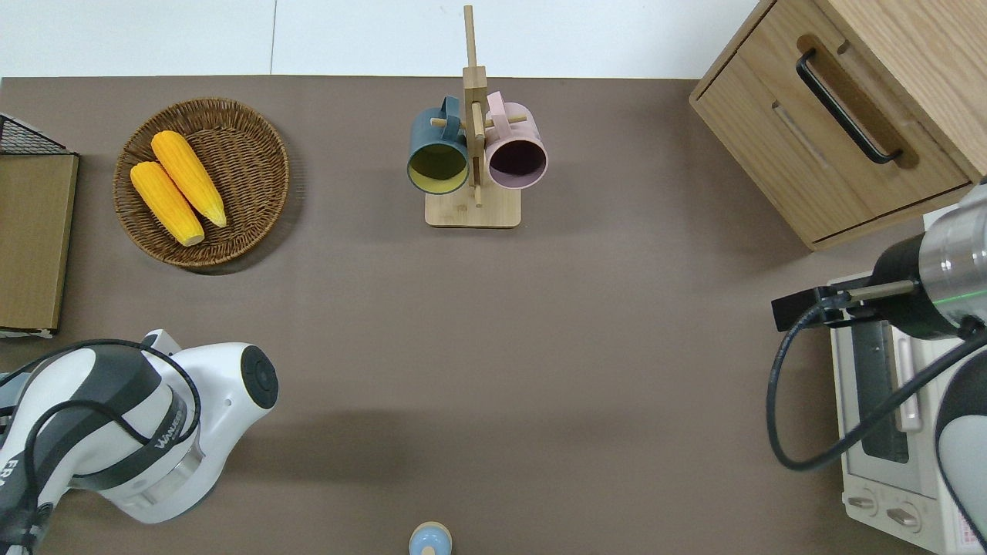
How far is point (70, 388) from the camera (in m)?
0.412
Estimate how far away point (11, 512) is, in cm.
35.5
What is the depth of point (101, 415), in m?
0.414
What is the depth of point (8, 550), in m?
0.349
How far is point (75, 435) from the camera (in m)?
0.399
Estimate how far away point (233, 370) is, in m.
0.526
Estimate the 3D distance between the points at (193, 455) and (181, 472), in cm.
1.6
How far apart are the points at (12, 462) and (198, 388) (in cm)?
15.7
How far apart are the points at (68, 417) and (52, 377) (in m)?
0.043
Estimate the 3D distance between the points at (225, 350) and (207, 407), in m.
0.058
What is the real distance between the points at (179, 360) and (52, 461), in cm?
16.8
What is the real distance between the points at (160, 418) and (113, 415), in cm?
3.9
